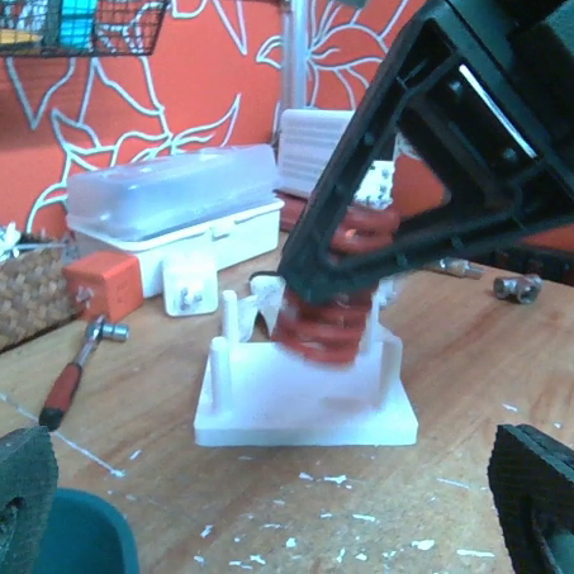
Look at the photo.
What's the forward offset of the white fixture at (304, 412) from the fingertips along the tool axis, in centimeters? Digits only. 21.3
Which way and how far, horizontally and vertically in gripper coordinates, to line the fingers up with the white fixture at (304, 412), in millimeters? 24 to the right, 175 down
